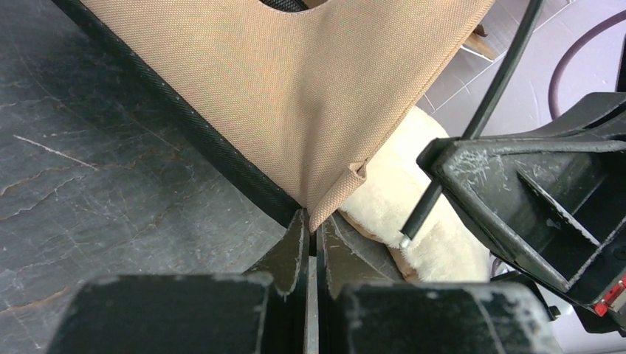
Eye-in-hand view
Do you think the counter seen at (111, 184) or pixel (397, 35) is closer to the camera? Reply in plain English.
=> The nearer one is pixel (397, 35).
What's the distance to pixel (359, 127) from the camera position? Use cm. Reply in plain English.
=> It's 14.1 cm away.
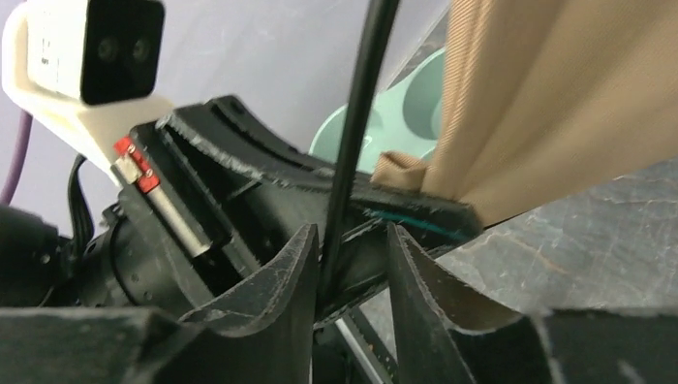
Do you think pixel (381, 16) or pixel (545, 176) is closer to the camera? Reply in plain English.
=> The nearer one is pixel (381, 16).
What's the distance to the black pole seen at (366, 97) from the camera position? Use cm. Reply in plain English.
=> It's 9.6 cm away.
